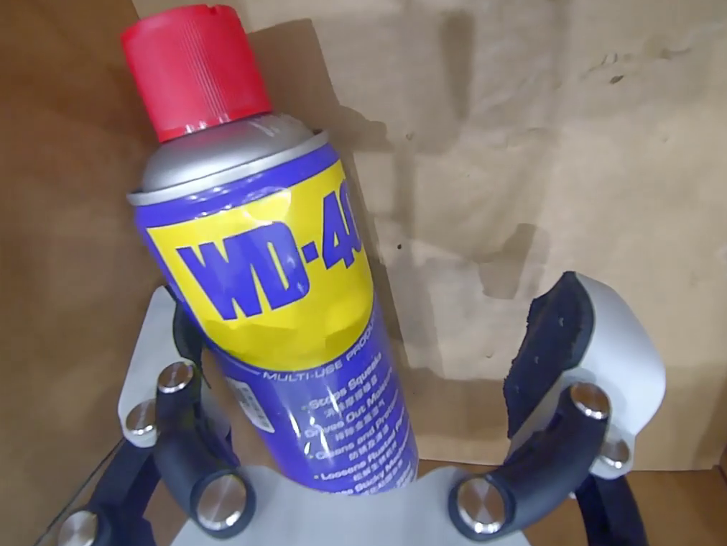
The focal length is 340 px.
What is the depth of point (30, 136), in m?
0.083
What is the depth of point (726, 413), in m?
0.147
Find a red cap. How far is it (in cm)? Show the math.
Position in the image: (192, 62)
Edge pixels: (173, 9), (213, 125)
Apparent size = √((213 − 173)² + (125 − 9)²) = 123 px
Physical size ≈ 3.1 cm
Depth = focal length × physical size ÷ apparent size = 340 × 3.1 ÷ 123 = 8.6 cm
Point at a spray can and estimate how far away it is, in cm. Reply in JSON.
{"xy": [243, 200], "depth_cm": 8.6}
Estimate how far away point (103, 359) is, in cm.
9.6
